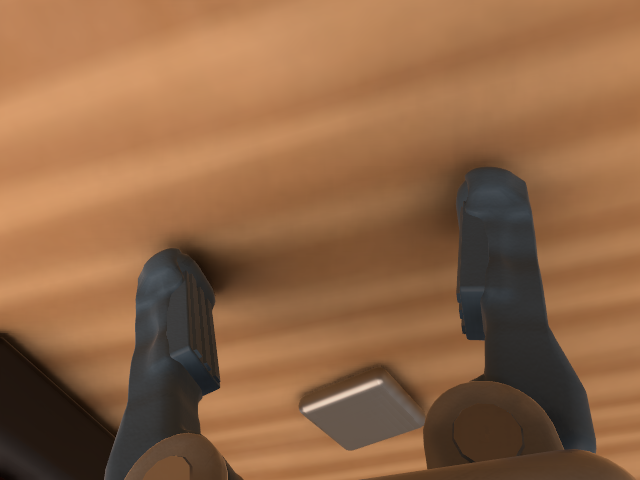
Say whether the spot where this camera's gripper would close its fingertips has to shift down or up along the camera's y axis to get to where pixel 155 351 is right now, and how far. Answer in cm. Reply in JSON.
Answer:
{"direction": "down", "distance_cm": 2.5}

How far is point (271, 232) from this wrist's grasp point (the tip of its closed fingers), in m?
0.016

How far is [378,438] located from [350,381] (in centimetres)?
3.6

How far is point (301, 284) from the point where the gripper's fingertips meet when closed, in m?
0.022

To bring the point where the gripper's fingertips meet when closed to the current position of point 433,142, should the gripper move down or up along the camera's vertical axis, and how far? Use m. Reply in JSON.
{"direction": "up", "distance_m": 0.025}

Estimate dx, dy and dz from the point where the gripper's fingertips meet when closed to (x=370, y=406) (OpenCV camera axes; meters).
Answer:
(0.018, 0.064, 0.042)

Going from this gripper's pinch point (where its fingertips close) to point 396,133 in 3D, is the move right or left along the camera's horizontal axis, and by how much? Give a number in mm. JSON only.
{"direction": "right", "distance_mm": 18}

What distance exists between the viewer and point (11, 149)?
0.359 feet

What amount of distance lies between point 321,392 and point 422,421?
0.044 metres

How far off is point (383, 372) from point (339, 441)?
0.044 meters

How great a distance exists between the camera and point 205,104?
0.338 ft

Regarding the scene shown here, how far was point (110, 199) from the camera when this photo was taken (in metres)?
0.118

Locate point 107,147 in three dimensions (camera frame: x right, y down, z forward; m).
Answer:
(-0.054, -0.023, 0.109)

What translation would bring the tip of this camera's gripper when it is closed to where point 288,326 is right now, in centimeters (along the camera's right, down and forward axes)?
(-1.2, 3.0, 2.7)

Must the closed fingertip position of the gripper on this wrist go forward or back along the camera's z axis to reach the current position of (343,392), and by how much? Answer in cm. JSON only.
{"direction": "forward", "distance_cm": 3.9}

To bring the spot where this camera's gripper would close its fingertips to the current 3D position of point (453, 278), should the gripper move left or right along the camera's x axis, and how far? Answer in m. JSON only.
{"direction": "right", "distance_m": 0.041}

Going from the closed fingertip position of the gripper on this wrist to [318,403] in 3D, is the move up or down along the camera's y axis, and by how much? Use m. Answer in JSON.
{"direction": "down", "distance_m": 0.063}

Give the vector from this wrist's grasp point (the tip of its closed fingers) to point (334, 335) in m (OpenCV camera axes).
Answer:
(0.004, 0.034, 0.030)

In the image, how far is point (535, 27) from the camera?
94mm

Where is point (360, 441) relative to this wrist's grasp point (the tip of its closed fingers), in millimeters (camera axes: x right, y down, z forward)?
(16, 84, 57)
